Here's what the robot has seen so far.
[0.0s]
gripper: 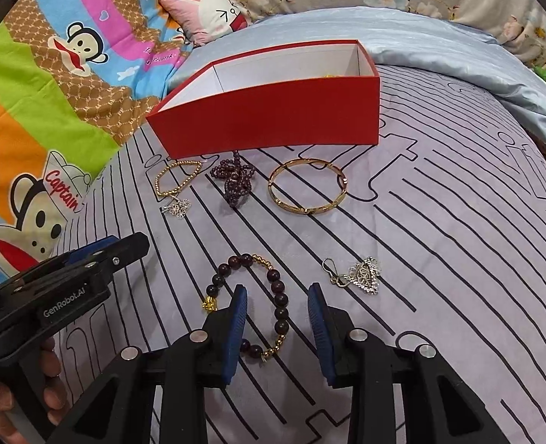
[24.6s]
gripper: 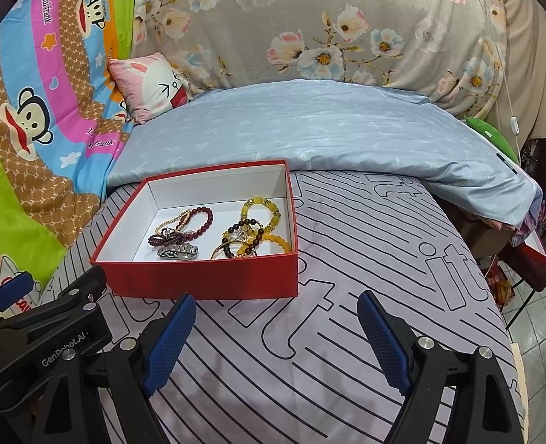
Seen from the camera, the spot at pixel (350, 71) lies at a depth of 91.4 centimetres.
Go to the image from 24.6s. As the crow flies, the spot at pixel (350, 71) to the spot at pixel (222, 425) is 125.7 centimetres.
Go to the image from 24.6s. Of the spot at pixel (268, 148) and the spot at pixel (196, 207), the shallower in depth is the spot at pixel (196, 207).
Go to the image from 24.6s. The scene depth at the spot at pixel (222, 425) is 13.4 centimetres.
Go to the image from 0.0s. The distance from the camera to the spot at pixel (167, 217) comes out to 19.6 centimetres.
